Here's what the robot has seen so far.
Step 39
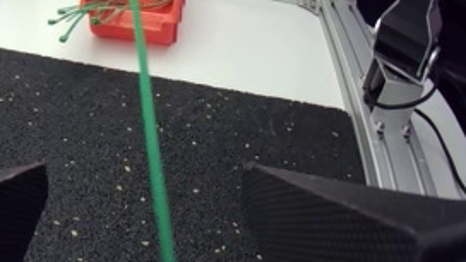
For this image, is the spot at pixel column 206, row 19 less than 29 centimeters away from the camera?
No.
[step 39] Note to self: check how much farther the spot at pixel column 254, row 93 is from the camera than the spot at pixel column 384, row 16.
12.0 centimeters.
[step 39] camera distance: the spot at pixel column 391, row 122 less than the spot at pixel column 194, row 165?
No.
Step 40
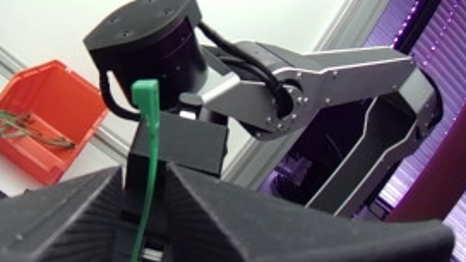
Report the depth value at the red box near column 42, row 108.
67.6 centimeters.
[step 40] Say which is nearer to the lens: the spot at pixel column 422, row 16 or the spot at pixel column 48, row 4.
The spot at pixel column 48, row 4.
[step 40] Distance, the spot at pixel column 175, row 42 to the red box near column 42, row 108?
57.3 centimeters.
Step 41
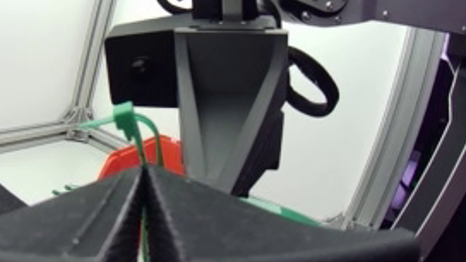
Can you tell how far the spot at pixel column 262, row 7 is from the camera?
24.6 centimeters.
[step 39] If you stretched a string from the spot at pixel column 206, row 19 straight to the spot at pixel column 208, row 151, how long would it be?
33.2 centimeters.
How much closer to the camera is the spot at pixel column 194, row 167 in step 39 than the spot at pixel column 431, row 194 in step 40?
172.7 centimeters.
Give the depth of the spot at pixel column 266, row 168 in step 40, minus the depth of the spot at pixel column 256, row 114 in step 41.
69.7 centimeters.
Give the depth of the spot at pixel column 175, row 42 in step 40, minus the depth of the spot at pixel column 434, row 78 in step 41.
-47.4 centimeters.
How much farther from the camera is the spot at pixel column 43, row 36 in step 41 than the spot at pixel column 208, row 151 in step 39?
34.7 centimeters.
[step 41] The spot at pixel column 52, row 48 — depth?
80.8 centimeters.
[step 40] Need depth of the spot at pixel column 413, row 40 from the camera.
250.0 centimeters.
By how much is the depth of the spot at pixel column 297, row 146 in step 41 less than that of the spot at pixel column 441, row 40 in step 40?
174.4 centimeters.
